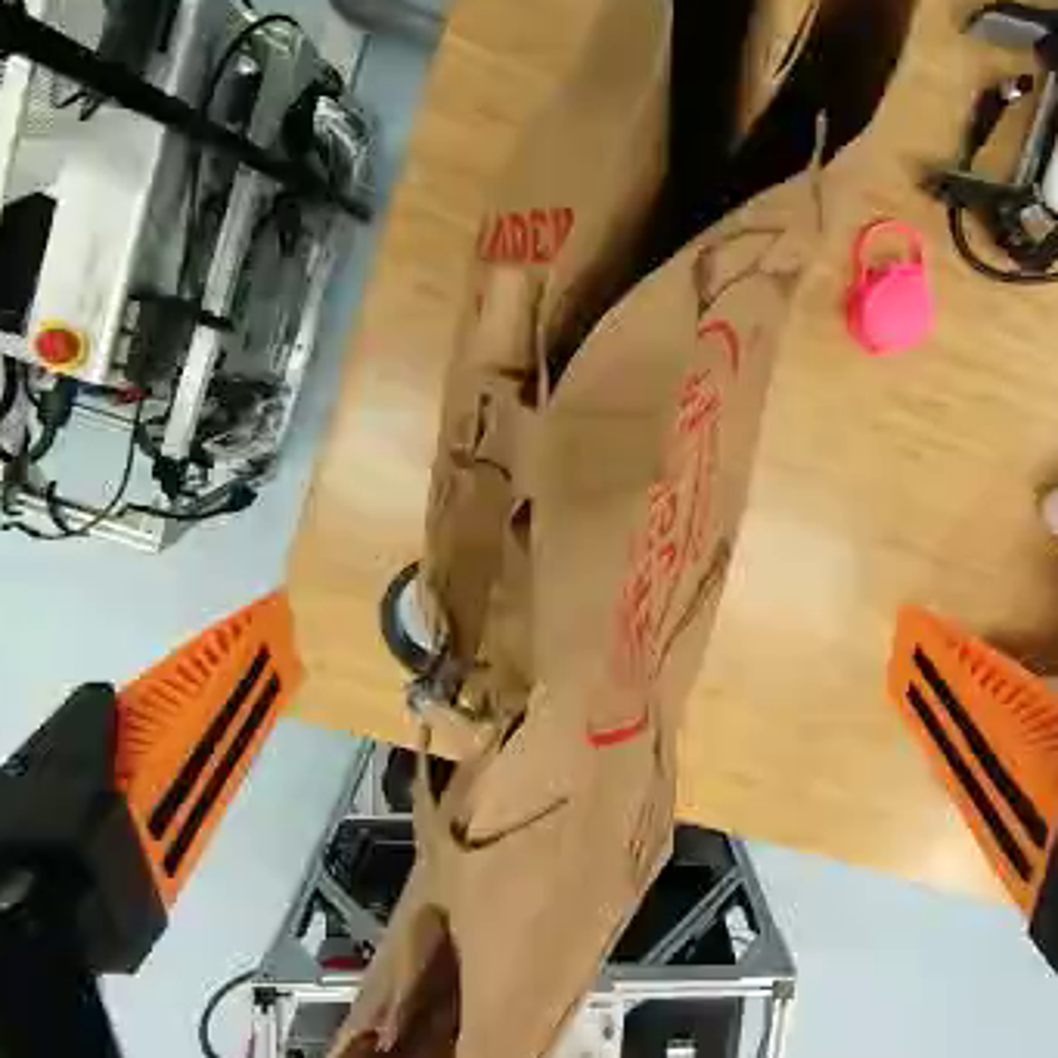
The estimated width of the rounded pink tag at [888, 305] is 46 millimetres.
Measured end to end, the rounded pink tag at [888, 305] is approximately 87 millimetres.
